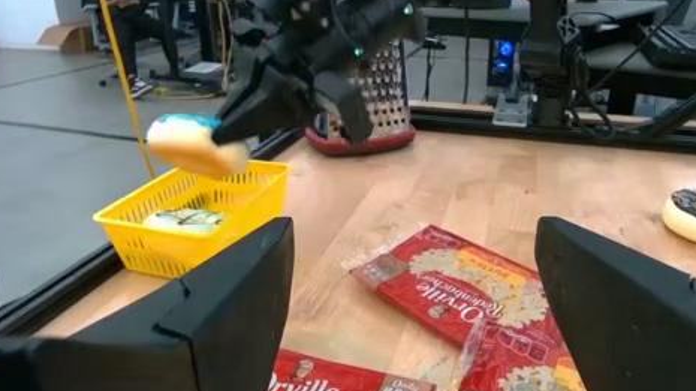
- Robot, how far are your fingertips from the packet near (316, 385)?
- 21.6 centimeters.
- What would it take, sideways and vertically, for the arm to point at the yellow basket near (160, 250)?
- Left: 17.7 centimeters, down: 15.3 centimeters.
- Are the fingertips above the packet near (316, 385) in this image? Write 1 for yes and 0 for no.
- 1.
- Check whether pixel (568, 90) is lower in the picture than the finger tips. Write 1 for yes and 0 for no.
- 0.
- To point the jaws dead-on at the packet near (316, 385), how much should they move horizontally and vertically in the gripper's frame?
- Left: 4.2 centimeters, down: 17.2 centimeters.
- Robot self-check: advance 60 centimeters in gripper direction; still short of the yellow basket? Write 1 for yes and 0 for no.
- 0
